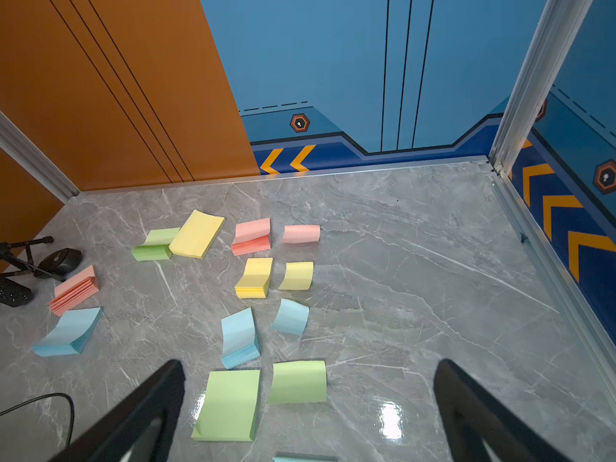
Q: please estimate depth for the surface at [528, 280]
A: About 15.8 inches
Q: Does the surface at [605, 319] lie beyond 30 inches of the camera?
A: No
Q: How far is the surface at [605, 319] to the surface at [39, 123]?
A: About 47.3 inches
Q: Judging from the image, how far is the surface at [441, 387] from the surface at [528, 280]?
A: About 16.9 inches
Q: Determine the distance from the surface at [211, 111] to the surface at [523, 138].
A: About 26.9 inches
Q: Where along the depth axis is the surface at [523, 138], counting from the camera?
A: About 21.2 inches
